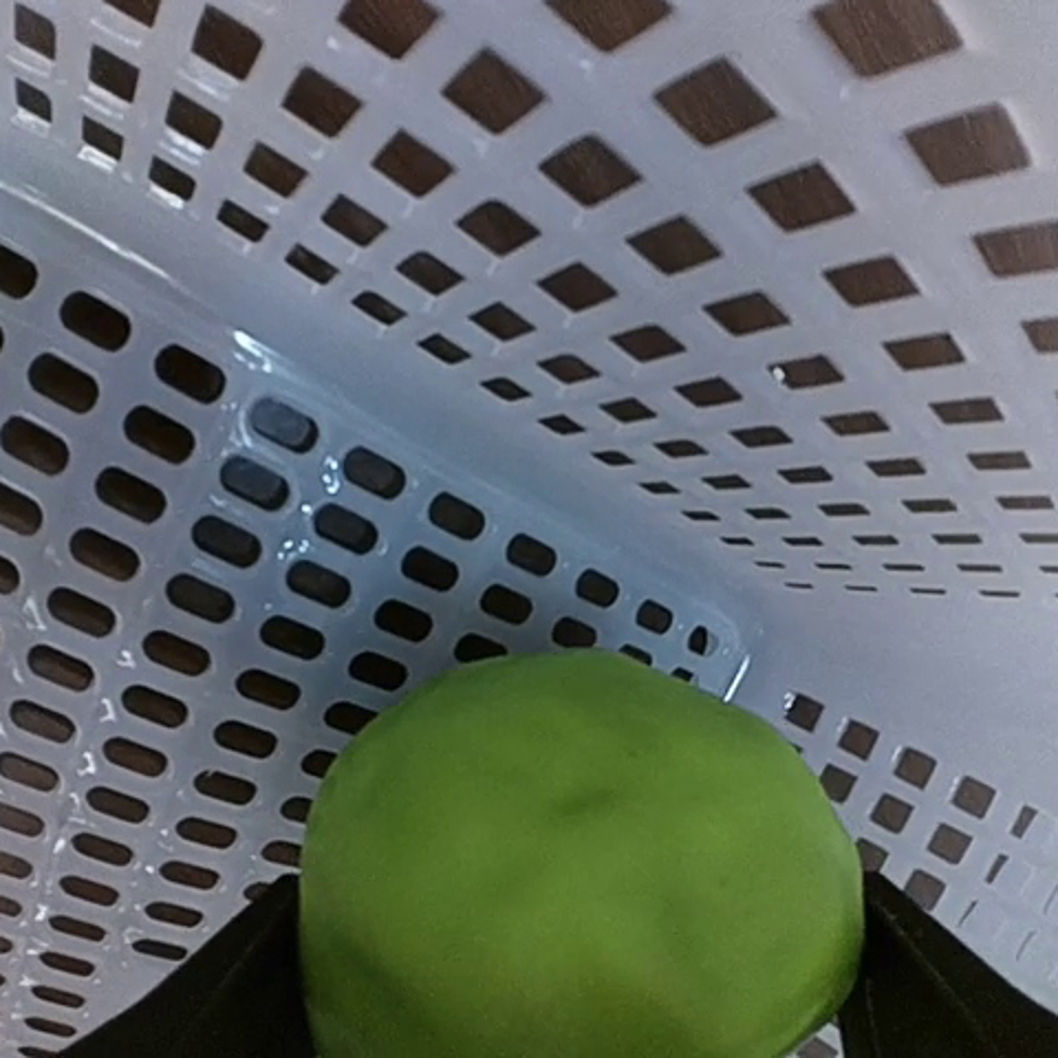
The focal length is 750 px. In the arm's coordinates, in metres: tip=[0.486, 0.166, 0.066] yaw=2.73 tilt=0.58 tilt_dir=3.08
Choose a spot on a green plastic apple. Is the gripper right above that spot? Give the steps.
Green plastic apple: at (569, 858)
Spot straight below the gripper: (450, 782)
Offset right in the image ≈ -0.010 m (measured parallel to the ground, though from here the point appears right of the landing spot)
Offset up in the image ≈ 0.026 m (measured parallel to the ground, though from here the point appears below the landing spot)
Image right, in the arm's axes = (cos(yaw), sin(yaw)) = (cos(2.73), sin(2.73)) = (-0.916, 0.400)
Image up, in the arm's axes = (-sin(yaw), cos(yaw)) = (-0.400, -0.916)
Move = offset right · image right + offset up · image up = -0.010 · (-0.916, 0.400) + 0.026 · (-0.400, -0.916) = (-0.001, -0.028) m
New position = tip + move = (0.486, 0.166) + (-0.001, -0.028) = (0.485, 0.138) m
Length of the move = √((-0.001)² + (-0.028)²) = 0.028 m
Lined up (within 0.02 m)? 0.028 ≥ 0.02, so no
